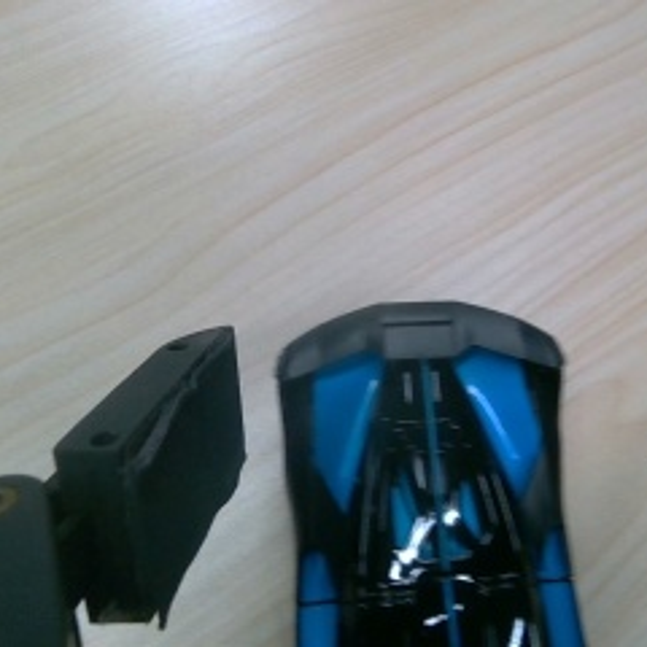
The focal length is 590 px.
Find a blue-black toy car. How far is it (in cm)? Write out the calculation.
Location: (419, 381)
Opposite edges: (292, 488), (558, 469)
Span in the image = sqrt((558 - 292)^2 + (488 - 469)^2) = 267 px
Actual span ≈ 6.1 cm
Distance = focal length * actual span / span in the image = 590 * 6.1 / 267 = 13.5 cm
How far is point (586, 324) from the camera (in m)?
0.18
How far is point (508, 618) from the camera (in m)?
0.12
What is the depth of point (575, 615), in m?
0.13
